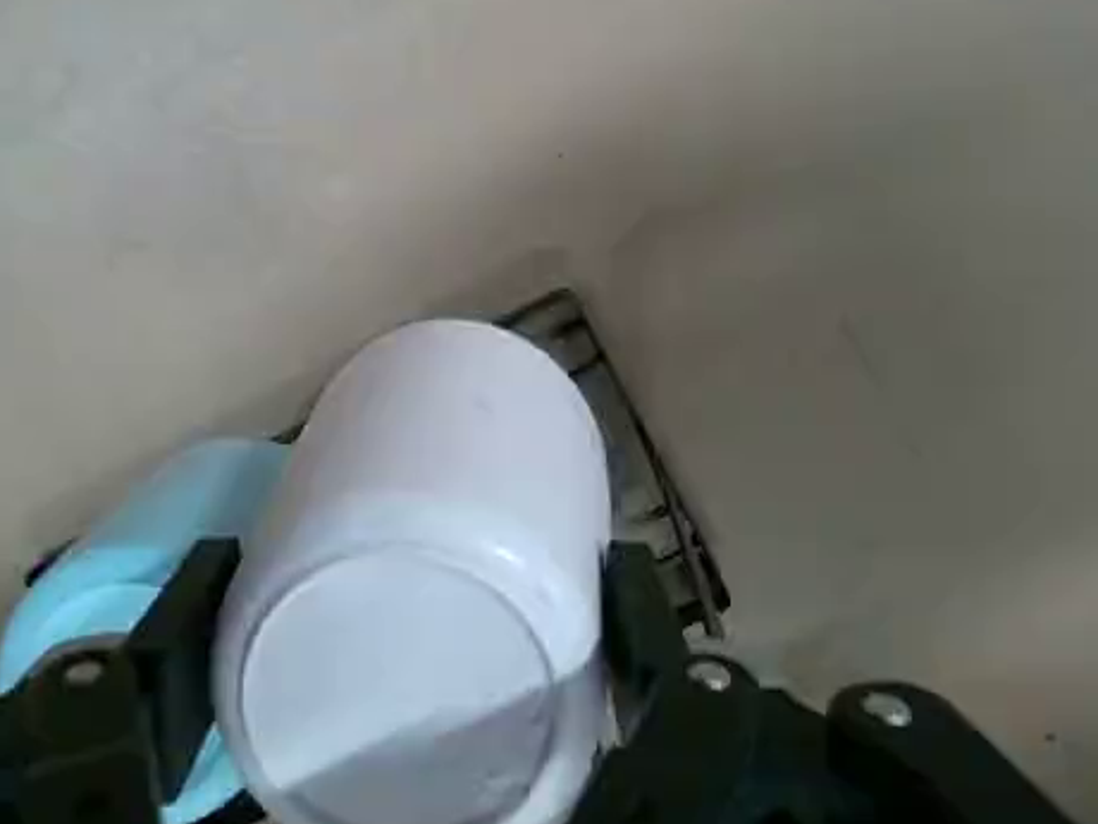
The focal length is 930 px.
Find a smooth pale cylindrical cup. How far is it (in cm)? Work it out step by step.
Location: (411, 696)
Endpoints: (237, 577), (597, 589)
Size in the image = √((597 − 237)² + (589 − 577)²) = 360 px
Actual size ≈ 5.1 cm
Depth = focal length × actual size / size in the image = 930 × 5.1 / 360 = 13.2 cm
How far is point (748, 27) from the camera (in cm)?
30.5
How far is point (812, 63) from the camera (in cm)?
30.7
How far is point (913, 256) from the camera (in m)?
0.319
